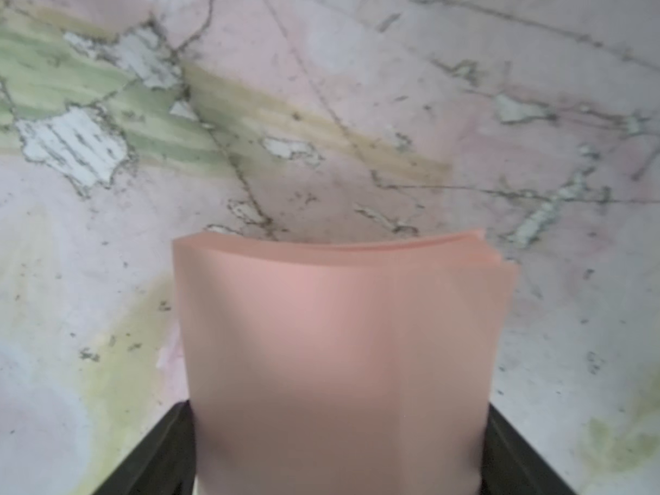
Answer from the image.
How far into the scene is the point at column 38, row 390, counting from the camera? 118 millimetres.
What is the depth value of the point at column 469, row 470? 86 millimetres.
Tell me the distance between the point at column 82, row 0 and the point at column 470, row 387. 130 millimetres.
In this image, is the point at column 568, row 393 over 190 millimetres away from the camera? No.
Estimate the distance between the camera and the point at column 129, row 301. 112 millimetres.
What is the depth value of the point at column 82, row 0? 89 millimetres.
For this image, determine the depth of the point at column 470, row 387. 85 millimetres.
